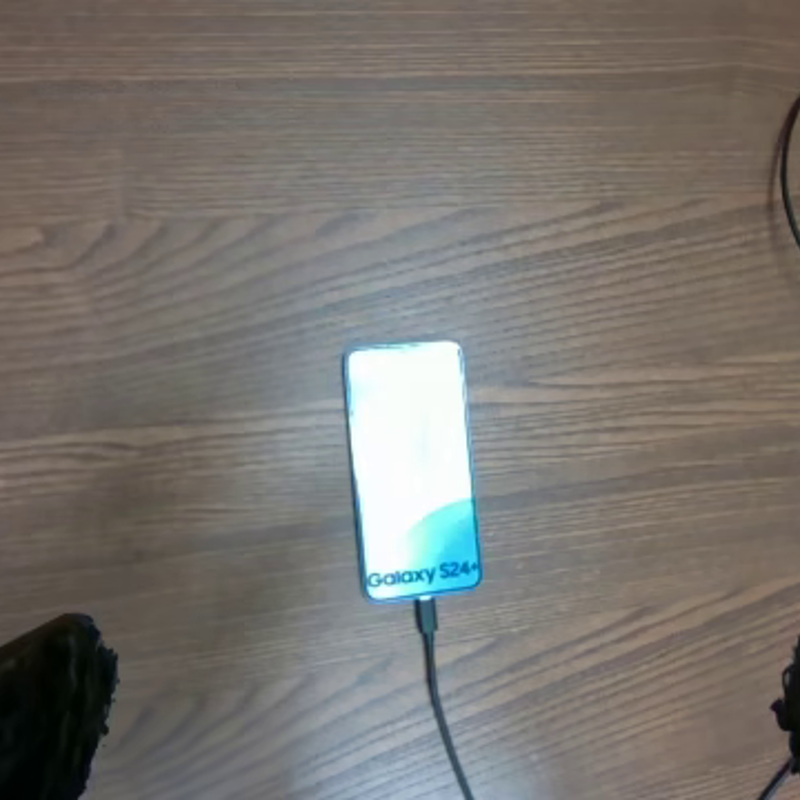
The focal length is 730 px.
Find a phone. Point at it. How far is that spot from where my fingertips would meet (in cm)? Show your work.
Where the fingertips would meet: at (452, 657), depth ~ 9.5 cm
Phone: at (405, 387), depth ~ 45.6 cm
Ahead = object depth - fingertip depth = 45.6 - 9.5 = 36.1 cm
Right of the fingertips ~ -3.3 cm
Down from the fingertips ~ -4.2 cm
Distance = sqrt(ahead**2 + right**2 + down**2) = sqrt(36.1**2 + (-3.3)**2 + (-4.2)**2) = 36.5 cm
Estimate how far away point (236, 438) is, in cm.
43.7
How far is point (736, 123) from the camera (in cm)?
53.9
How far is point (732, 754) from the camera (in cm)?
50.1
